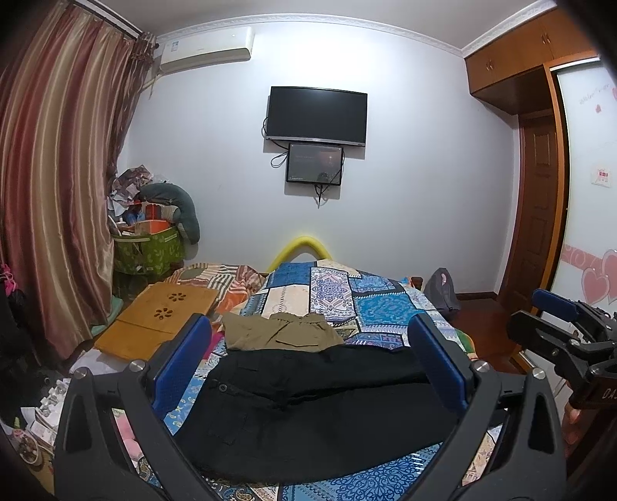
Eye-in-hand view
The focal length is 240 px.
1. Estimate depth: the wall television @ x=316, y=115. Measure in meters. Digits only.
1.541
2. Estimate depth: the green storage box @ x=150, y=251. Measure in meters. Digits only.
1.366
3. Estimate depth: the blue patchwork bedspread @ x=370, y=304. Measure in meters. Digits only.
0.860
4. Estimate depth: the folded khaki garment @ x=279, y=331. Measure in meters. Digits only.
0.656
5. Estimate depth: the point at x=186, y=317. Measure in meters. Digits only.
0.751
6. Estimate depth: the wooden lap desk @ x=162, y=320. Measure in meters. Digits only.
0.700
